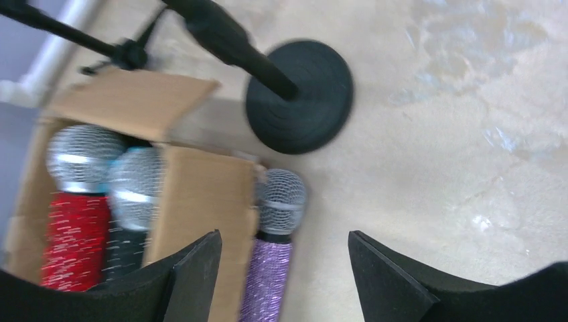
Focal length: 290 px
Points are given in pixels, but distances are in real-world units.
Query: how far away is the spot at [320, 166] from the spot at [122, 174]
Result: It comes to 6.3 in.
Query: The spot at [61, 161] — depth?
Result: 8.3 in from the camera.
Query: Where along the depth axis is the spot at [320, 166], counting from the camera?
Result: Its depth is about 10.6 in.
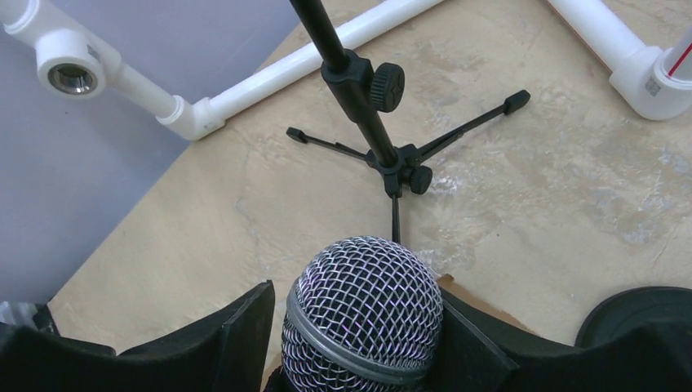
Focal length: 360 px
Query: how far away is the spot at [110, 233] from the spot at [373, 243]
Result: It comes to 17.4 in.
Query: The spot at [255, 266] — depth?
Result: 12.7 in from the camera.
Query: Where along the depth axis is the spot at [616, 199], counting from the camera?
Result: Its depth is about 9.8 in.
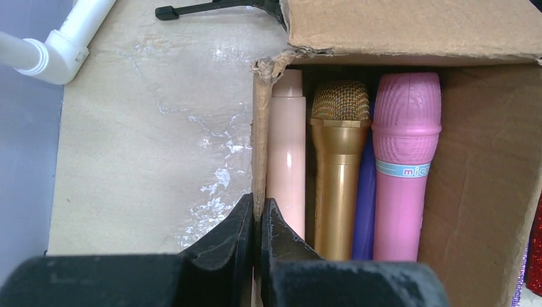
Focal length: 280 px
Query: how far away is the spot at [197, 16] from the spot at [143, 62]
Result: It comes to 3.0 in.
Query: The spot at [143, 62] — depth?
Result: 11.7 in from the camera.
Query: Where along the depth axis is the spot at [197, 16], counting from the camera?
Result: Its depth is about 11.7 in.
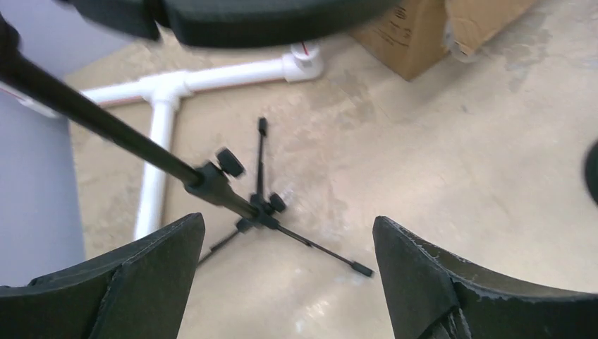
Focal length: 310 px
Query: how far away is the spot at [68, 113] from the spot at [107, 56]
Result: It comes to 18.0 in.
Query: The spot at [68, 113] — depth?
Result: 4.1 in from the camera.
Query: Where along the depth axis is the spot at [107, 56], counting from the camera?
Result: Its depth is about 18.5 in.
